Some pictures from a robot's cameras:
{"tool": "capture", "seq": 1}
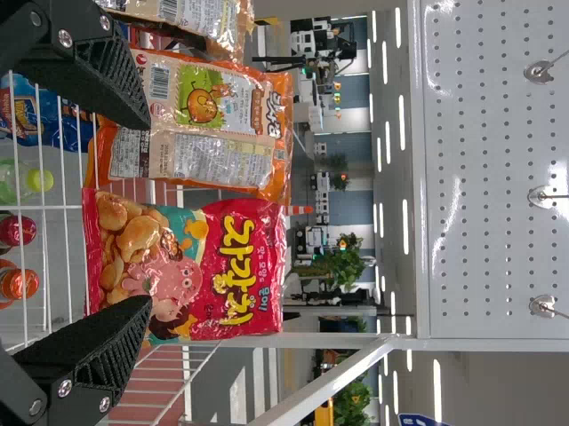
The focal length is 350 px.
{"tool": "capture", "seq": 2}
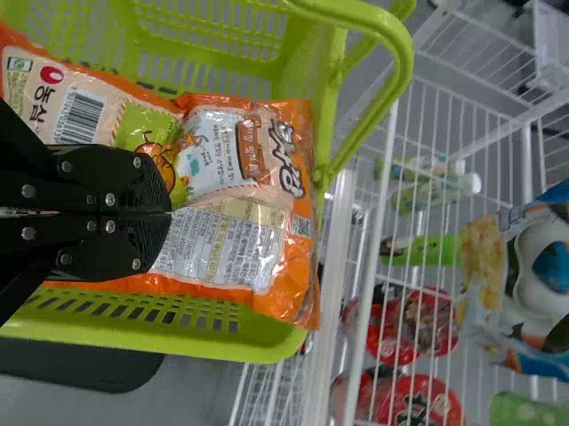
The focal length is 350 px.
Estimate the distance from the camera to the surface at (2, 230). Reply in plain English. The distance from the camera to the surface at (2, 230) is 3.3 inches.
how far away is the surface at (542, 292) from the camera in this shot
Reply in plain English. The surface at (542, 292) lies at roughly 14.4 inches from the camera.
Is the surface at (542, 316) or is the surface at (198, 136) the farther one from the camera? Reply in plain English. Checking the surface at (542, 316) against the surface at (198, 136), the farther from the camera turns out to be the surface at (542, 316).
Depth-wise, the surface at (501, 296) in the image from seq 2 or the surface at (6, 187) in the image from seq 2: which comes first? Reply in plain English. Comparing how far the surface at (501, 296) in the image from seq 2 and the surface at (6, 187) in the image from seq 2 are from the camera, the nearer is the surface at (6, 187) in the image from seq 2.
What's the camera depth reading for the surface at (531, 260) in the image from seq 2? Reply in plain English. In camera coordinates, the surface at (531, 260) in the image from seq 2 has a depth of 15.3 inches.
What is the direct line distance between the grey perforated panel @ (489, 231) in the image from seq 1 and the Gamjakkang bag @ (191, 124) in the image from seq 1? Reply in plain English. Measured point to point, the grey perforated panel @ (489, 231) in the image from seq 1 and the Gamjakkang bag @ (191, 124) in the image from seq 1 are 14.2 inches apart.
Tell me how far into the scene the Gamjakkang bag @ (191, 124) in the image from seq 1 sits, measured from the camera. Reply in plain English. Seen from the camera, the Gamjakkang bag @ (191, 124) in the image from seq 1 lies at a depth of 14.8 inches.
